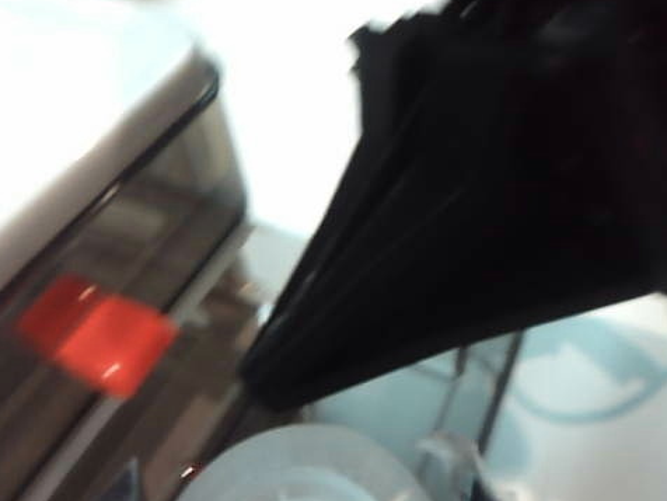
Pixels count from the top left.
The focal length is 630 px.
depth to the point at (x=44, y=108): 13 centimeters
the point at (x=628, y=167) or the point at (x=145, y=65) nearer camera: The point at (x=628, y=167)
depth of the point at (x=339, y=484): 11 centimeters
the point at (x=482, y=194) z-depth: 12 centimeters
